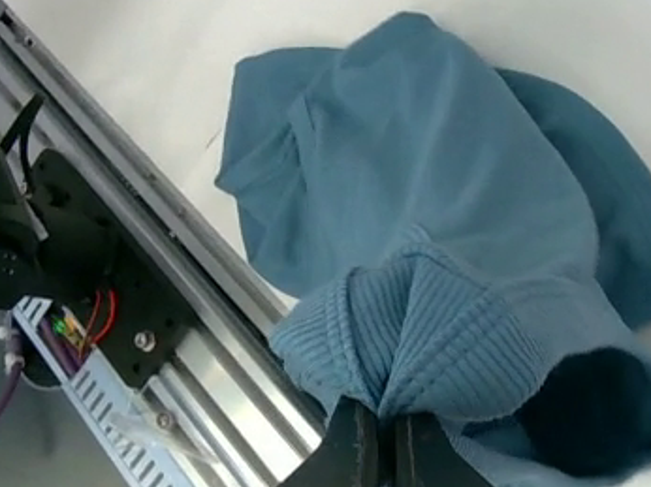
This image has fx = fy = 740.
Depth of the spot at pixel [518, 215] from the viewer? 34.0 cm
Tell which is farther away: the spot at pixel [516, 4] or the spot at pixel [81, 70]. The spot at pixel [81, 70]
is the spot at pixel [642, 311] nearer to camera compared to the spot at pixel [68, 155]
Answer yes or no. Yes
What's the 3D distance the spot at pixel [290, 138] to the spot at pixel [642, 311]? 22.6 cm
Checking: how far is the spot at pixel [569, 81] from my camera right now? 39.2 cm
How far are the spot at pixel [516, 4] and the spot at pixel [569, 81] from each other? 5.7 cm
What's the camera's distance to the spot at pixel [290, 138]? 45.2 cm
